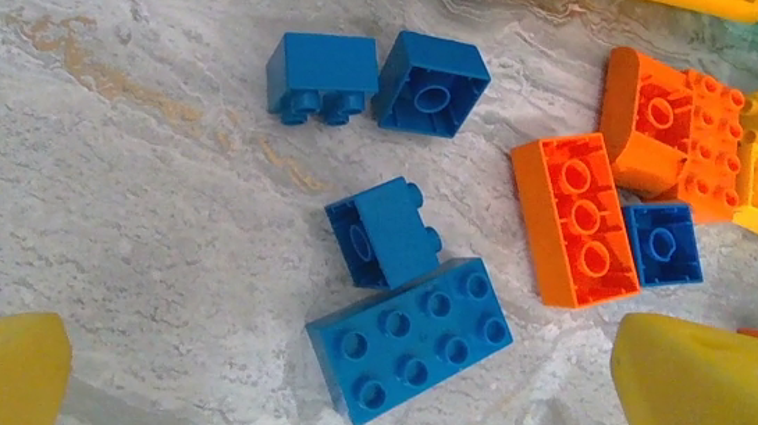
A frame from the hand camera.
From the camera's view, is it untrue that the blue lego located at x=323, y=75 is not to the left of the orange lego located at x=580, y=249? yes
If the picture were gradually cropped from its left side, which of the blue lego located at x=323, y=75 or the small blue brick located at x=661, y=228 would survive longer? the small blue brick
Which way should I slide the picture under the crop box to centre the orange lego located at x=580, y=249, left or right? left
